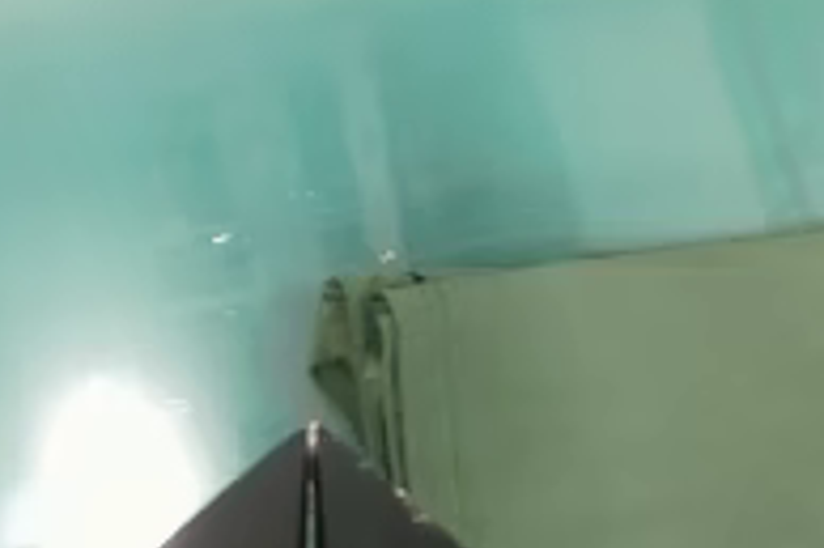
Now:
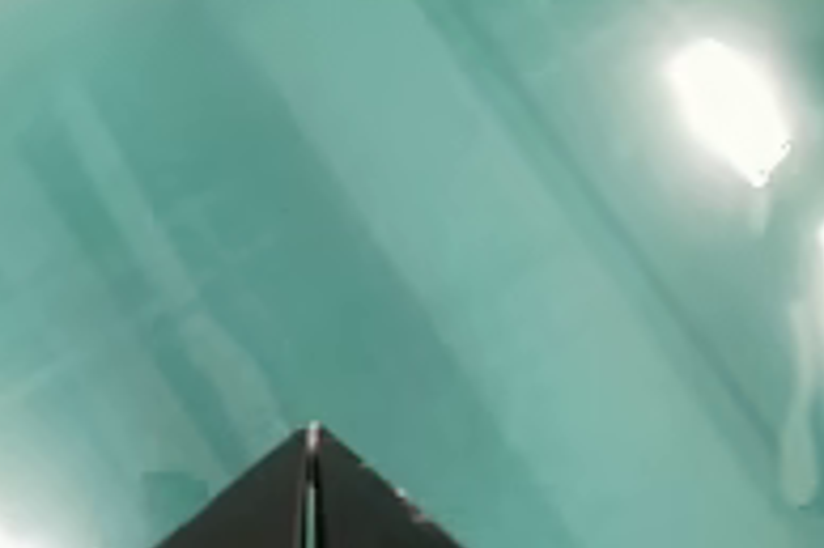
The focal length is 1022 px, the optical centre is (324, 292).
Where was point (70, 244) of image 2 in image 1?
[563, 212]
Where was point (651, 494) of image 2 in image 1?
out of view
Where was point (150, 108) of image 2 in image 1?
[673, 109]
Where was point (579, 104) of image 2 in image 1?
out of view
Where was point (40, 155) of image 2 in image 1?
[558, 121]
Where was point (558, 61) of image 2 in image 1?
out of view
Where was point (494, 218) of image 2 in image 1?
out of view
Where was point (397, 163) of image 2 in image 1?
out of view
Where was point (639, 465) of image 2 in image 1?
out of view
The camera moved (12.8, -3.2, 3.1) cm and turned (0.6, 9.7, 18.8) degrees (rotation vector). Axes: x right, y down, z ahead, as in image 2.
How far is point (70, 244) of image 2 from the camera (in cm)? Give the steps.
Match in image 1: (563, 212)
Lens distortion: small
With the camera's turn undone = (563, 212) rotated by (-0.6, -9.7, -18.8) degrees = (353, 181)
Shift in x = 353 − 70 = 283 px
Pixels from centre = 353 − 324 = 29 px
Depth = (focal length × move right − pixels from centre × move ahead) / shift = (1022 × 12.8 − 29 × 3.1) / 283 = (13081.6 − 89.9) / 283 = 12991.7 / 283 = 45.9 cm
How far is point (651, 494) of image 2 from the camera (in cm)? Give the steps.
Match in image 1: out of view, so can't triangulate
Depth ≈ 45.3 cm
